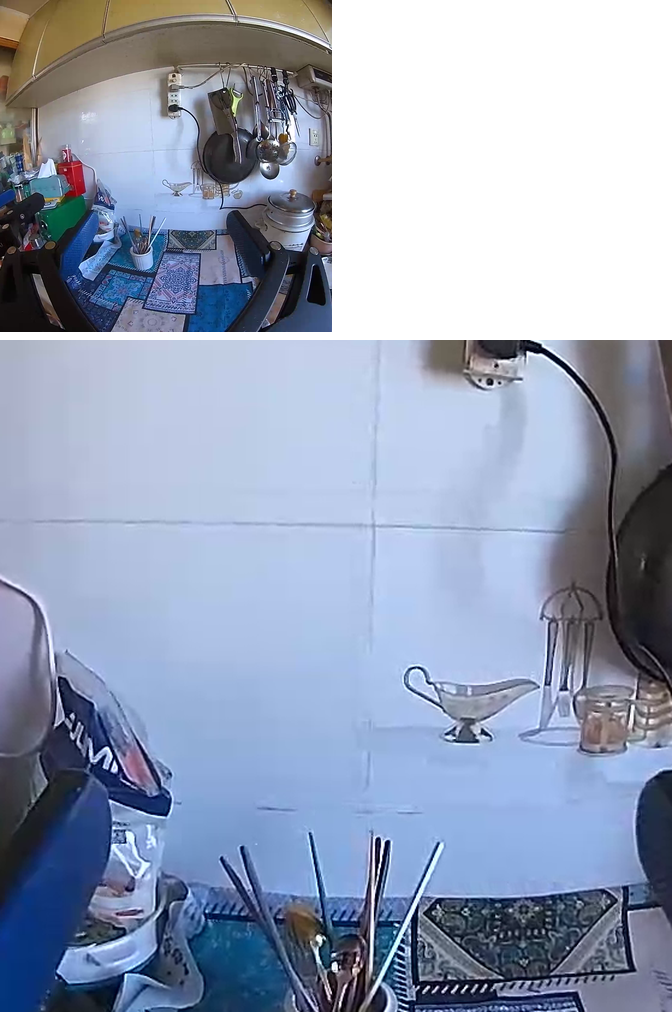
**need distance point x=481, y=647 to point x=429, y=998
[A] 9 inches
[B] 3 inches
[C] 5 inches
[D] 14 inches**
D

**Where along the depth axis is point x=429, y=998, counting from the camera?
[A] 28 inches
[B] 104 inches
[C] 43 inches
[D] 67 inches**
A

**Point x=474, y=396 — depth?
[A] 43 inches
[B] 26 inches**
B

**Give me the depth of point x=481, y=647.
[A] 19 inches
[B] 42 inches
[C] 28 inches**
C

